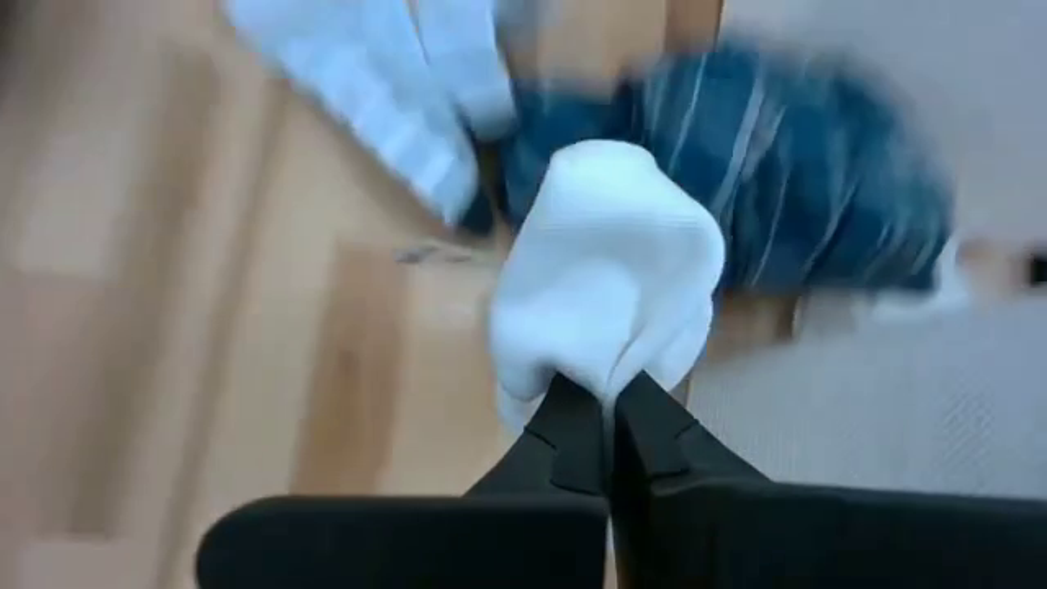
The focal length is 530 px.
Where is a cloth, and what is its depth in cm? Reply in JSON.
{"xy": [772, 131], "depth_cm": 22.8}
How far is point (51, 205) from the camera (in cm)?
21.6
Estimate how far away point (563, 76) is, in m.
0.320
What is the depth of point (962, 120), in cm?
29.2
